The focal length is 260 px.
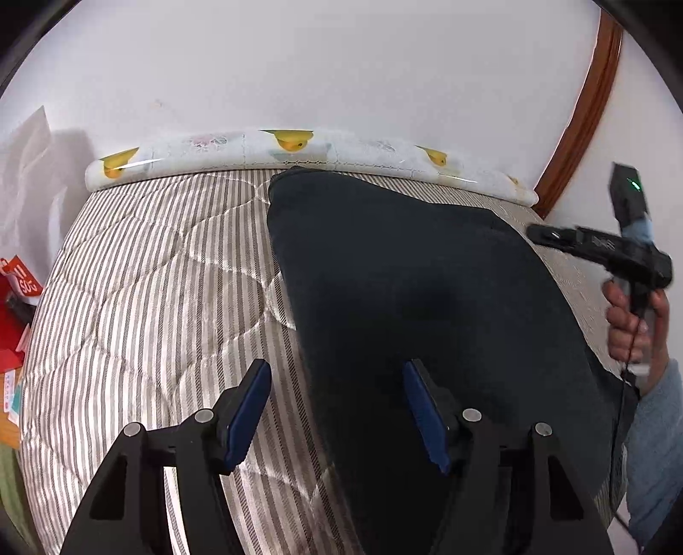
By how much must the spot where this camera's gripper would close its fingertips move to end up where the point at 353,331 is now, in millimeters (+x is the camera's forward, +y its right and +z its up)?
(12, 8, 16)

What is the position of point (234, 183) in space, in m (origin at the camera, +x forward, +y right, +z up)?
(0.277, -0.125, 0.134)

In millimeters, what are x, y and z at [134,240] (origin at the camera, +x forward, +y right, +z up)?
(196, -199, 54)

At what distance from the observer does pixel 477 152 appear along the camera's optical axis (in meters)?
0.419

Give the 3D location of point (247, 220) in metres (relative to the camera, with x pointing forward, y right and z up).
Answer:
(0.242, -0.090, 0.074)

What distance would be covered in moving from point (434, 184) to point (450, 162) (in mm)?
60

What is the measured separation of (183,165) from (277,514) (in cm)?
36.2

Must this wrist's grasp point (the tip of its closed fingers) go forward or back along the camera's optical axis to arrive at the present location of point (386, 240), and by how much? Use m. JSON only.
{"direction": "forward", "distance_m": 0.058}

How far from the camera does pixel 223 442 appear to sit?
65 mm

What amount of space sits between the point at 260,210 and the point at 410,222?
0.152 metres

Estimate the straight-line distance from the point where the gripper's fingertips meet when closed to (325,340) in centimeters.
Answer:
1.5

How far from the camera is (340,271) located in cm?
16.6

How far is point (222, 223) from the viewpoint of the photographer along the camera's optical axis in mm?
232

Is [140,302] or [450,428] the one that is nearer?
[450,428]

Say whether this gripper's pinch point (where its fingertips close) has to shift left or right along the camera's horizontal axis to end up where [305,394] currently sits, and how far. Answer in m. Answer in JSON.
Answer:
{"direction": "left", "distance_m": 0.021}

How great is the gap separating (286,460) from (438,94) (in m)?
0.501

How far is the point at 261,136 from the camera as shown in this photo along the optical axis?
0.287 metres

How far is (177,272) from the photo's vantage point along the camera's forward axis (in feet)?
0.620

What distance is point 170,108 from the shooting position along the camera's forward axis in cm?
22.8

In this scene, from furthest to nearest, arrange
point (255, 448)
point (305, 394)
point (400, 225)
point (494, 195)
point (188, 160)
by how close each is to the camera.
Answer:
point (494, 195) → point (188, 160) → point (400, 225) → point (305, 394) → point (255, 448)

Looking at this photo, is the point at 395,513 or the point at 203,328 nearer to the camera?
the point at 395,513

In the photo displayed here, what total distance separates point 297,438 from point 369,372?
0.061m

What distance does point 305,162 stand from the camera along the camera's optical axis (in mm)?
311

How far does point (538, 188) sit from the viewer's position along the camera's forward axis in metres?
0.528

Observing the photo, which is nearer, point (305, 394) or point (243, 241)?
point (305, 394)

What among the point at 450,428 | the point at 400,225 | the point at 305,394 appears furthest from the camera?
the point at 400,225

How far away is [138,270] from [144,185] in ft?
0.504
